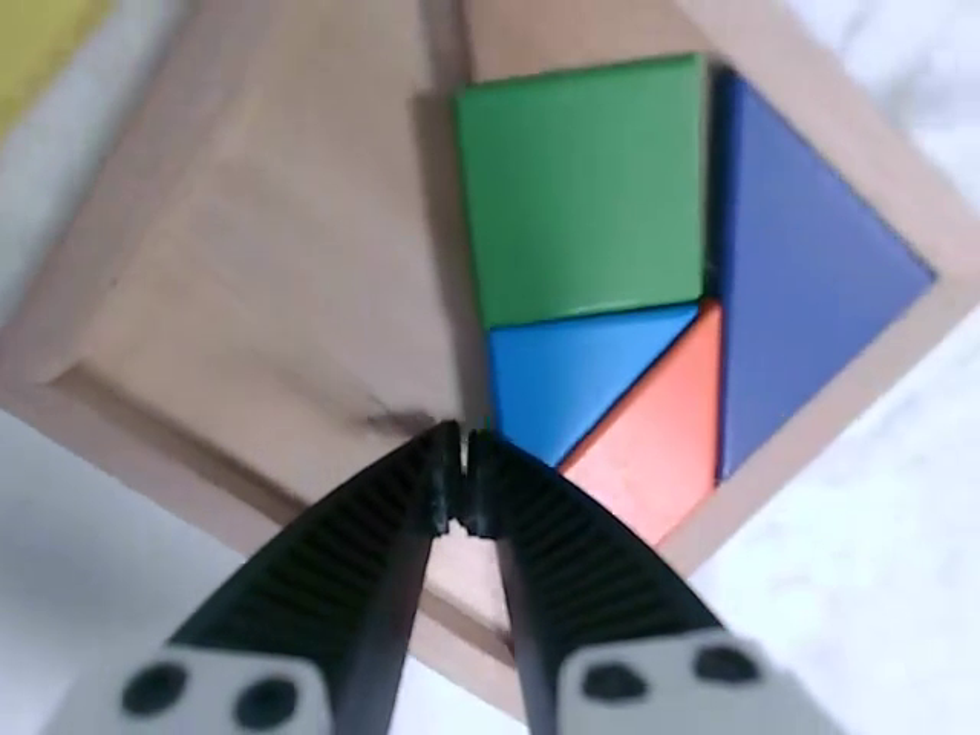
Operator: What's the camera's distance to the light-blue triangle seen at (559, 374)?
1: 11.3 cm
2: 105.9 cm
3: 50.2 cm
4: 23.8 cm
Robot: 1
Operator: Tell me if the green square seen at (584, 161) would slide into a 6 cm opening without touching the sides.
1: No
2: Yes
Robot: 2
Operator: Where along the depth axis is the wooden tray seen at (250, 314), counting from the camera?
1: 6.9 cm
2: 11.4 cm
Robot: 2
